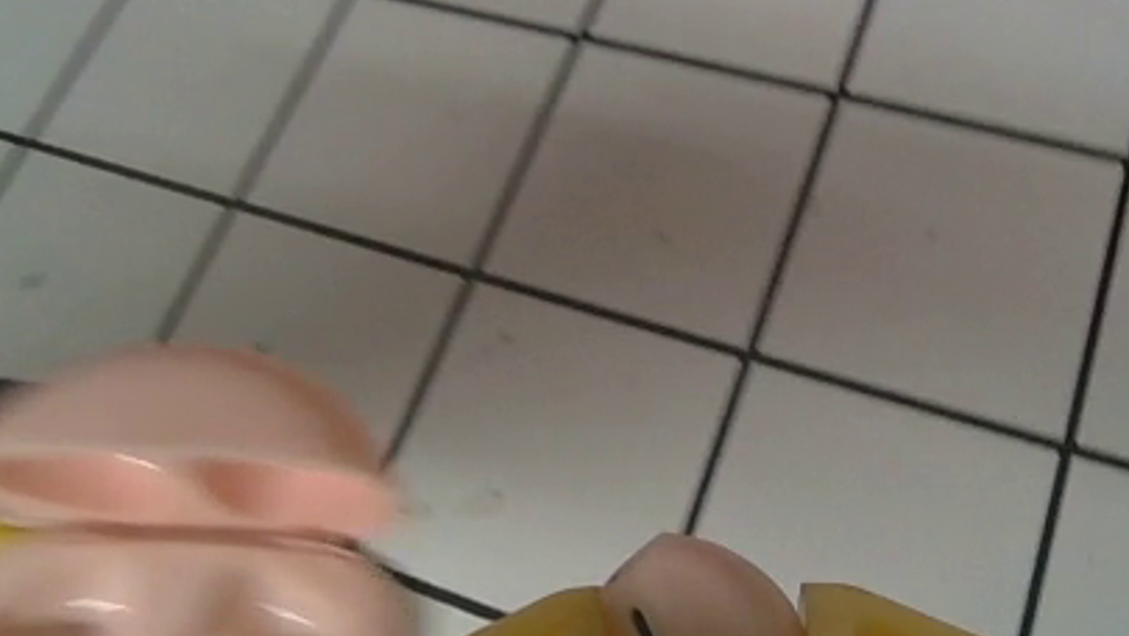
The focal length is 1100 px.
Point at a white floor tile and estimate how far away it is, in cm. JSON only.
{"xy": [940, 280], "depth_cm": 35.3}
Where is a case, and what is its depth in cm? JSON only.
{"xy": [190, 598], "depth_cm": 12.0}
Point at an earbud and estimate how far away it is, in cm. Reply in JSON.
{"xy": [703, 634], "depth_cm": 8.0}
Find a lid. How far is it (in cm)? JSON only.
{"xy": [160, 433], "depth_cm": 11.4}
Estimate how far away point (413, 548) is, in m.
0.341
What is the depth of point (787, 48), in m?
0.398
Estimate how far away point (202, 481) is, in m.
0.118
